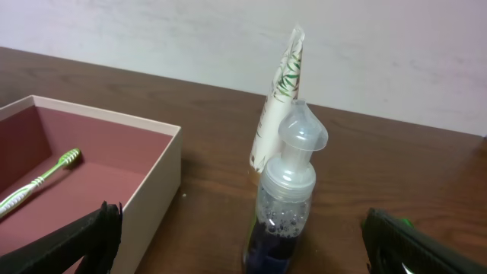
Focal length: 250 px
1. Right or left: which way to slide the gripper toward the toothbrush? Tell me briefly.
Left, judging by the image.
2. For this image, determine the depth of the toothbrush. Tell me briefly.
The depth is 10.1 inches.
